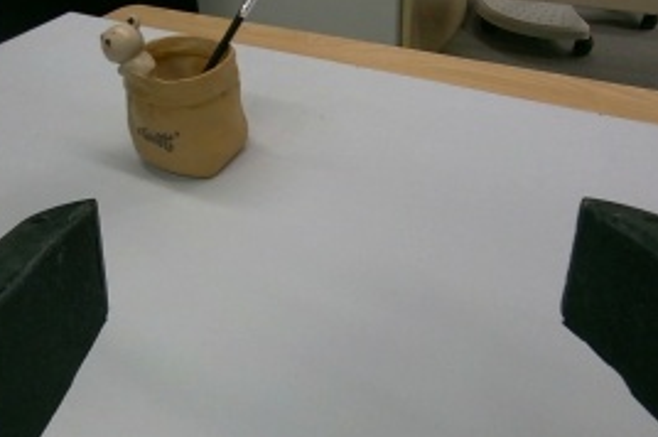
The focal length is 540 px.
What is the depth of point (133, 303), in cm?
29.0
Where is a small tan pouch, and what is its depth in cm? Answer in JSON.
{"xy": [187, 121], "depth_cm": 34.3}
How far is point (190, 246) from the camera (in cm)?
32.1
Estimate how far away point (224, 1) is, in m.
1.735
